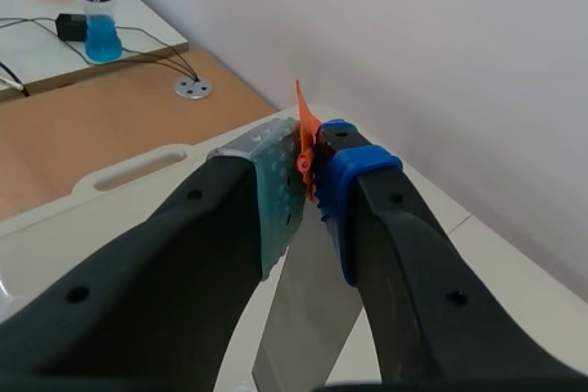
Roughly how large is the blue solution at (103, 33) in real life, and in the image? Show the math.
Actual size ≈ 9.4 cm
Edges: (103, 14), (103, 62)
Size in the image = 62 − 14 = 48 px
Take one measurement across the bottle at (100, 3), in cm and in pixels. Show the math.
Actual size ≈ 5.6 cm
Edges: (83, 6), (114, 2)
Size in the image = √((114 − 83)² + (6 − 2)²) = 31 px
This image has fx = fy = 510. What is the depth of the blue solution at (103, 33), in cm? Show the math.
Depth = focal length × actual size / size in the image = 510 × 9.4 / 48 = 99.9 cm
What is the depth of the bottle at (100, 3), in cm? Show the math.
Depth = focal length × actual size / size in the image = 510 × 5.6 / 31 = 92.1 cm
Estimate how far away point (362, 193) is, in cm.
9.5
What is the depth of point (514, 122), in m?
0.677
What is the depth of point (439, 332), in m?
0.060
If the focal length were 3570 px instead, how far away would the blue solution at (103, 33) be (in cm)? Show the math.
Depth = focal length × actual size / size in the image = 3570 × 9.4 / 48 = 699.1 cm
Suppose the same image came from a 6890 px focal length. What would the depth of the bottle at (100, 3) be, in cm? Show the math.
Depth = focal length × actual size / size in the image = 6890 × 5.6 / 31 = 1244.6 cm
